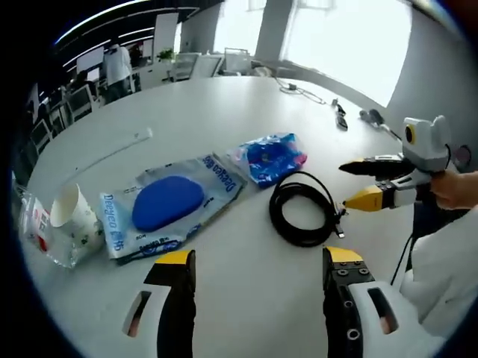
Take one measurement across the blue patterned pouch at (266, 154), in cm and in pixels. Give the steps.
Physical size: about 7.7 cm
Opposite edges: (257, 139), (281, 177)
Size in pixels = sqrt((281 - 257)^2 + (177 - 139)^2) = 45 px
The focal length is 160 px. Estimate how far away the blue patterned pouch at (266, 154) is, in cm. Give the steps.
Depth = focal length * physical size / size in pixels = 160 * 7.7 / 45 = 27.4 cm
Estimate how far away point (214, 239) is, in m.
0.18
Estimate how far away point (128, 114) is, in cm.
38.4
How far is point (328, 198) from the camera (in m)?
0.26
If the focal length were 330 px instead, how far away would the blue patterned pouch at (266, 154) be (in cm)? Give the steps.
Depth = focal length * physical size / size in pixels = 330 * 7.7 / 45 = 56.5 cm
